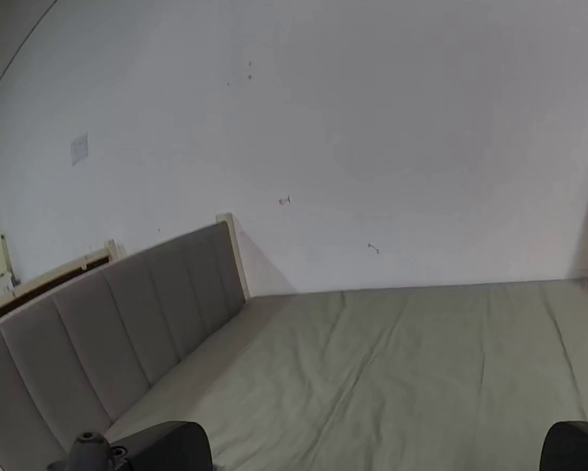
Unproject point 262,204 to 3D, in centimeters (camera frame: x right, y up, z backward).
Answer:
(-13.4, 13.0, -127.1)

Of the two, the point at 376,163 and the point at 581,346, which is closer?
the point at 581,346

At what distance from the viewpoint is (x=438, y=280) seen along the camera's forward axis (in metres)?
1.062

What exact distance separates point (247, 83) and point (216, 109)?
0.176 m

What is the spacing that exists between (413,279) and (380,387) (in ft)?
2.051

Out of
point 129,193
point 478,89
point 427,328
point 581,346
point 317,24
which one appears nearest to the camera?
point 581,346

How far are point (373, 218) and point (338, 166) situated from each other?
238 millimetres

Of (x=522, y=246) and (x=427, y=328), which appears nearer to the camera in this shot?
(x=427, y=328)

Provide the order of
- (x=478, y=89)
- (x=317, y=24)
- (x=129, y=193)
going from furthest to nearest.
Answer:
(x=129, y=193) → (x=317, y=24) → (x=478, y=89)

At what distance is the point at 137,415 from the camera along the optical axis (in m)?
0.633

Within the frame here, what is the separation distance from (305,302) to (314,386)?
53.0cm

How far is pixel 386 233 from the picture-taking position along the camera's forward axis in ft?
3.632

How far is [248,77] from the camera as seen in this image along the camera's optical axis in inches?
46.74

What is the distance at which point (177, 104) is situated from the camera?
132.4 centimetres

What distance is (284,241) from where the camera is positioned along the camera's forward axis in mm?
1269

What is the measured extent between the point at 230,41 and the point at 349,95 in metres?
0.614

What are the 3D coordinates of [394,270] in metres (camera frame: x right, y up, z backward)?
(0.389, -0.132, -1.122)

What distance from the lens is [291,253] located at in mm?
1268

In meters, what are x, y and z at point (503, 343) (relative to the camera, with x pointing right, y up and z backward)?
(0.519, -0.264, -0.591)

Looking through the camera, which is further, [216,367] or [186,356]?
[186,356]

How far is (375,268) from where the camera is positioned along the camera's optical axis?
1.149 metres

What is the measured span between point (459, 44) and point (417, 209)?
2.175 feet

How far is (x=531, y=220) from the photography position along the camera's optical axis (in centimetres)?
88.4
